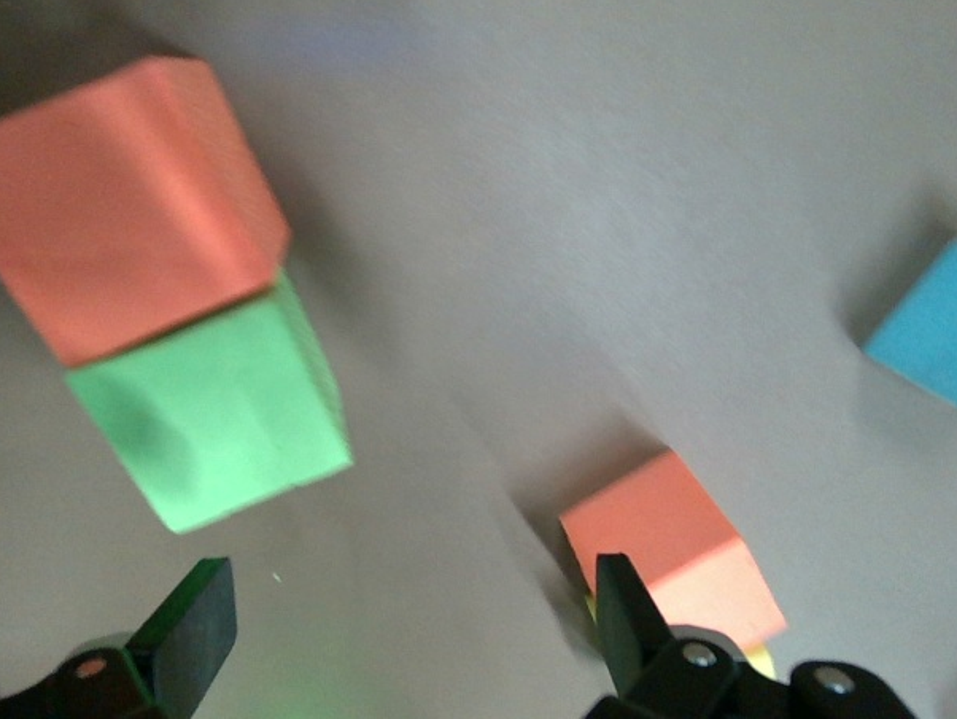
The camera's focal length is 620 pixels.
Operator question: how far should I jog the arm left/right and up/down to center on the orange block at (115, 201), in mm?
Left 73 mm, up 95 mm
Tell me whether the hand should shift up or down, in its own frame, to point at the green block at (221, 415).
Up
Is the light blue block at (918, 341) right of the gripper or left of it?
Right
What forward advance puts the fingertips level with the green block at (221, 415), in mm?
~16 mm
